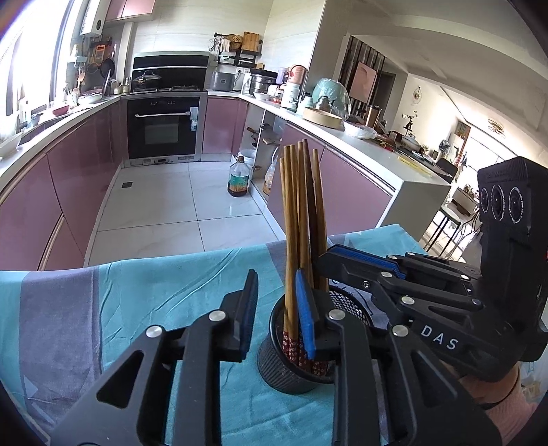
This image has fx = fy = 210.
Order pixel <431, 94> and pixel <229, 71> by distance to the camera: which is closest? -> pixel <229, 71>
Tell me the distance between the camera and pixel <409, 124>. (Unit: centimeters) Round it. Number only. -> 364
distance from camera to pixel <129, 124>? (Unit: centimeters) Round it. Number only. -> 158
Distance of pixel <119, 115> from the lens? (Unit: centimeters) Round it. Number only. -> 146
Give me the range from the camera to pixel <338, 85>. (Unit: centimeters) Round it. Number only. -> 121
Would you say pixel <197, 72> lies more than 100 cm from where the camera is? Reply YES or NO. -> YES
Tell me the distance between pixel <129, 124> and pixel <338, 85>. (Unit: centimeters) Round it. Number only. -> 197
